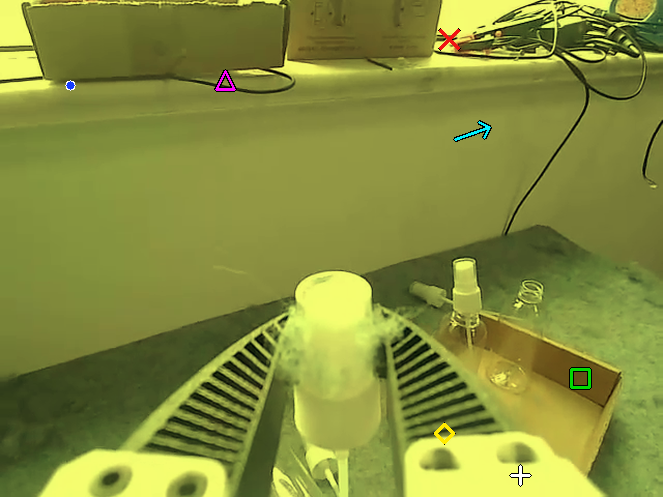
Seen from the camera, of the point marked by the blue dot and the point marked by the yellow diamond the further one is the point marked by the blue dot.
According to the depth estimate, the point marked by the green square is 17.4 inches from the camera.
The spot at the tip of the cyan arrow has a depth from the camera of 24.3 inches.
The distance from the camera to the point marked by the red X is 23.0 inches.
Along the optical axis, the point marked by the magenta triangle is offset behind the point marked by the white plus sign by 12.3 inches.
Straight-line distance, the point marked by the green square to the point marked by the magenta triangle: 16.4 inches.
